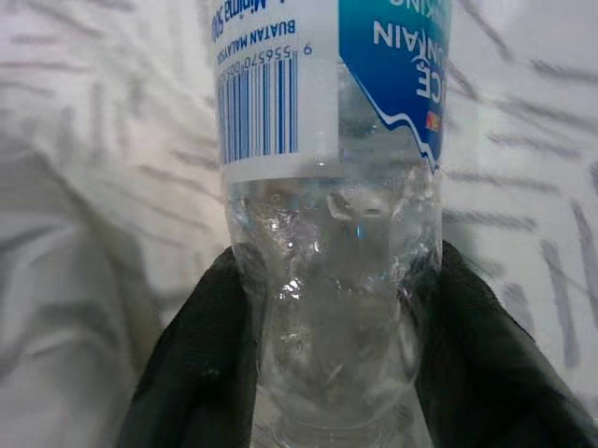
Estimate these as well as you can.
Q: what is distance of the spot at pixel 376,298 to the camera
A: 7.7 centimeters
Q: what is distance of the spot at pixel 138,105 to the camera
A: 12.0 centimeters
Q: what is distance of the spot at pixel 36,130 to the camera
A: 12.2 centimeters
Q: what is distance of the spot at pixel 56,334 to the camera
A: 9.4 centimeters
Q: what is distance of the spot at pixel 383,86 to the camera
A: 6.9 centimeters
Q: what is distance of the spot at pixel 247,434 to the camera
A: 7.9 centimeters
Q: Estimate, in the real 3D scene, the distance from the spot at pixel 56,334 to the spot at pixel 247,434.
A: 5.5 centimeters
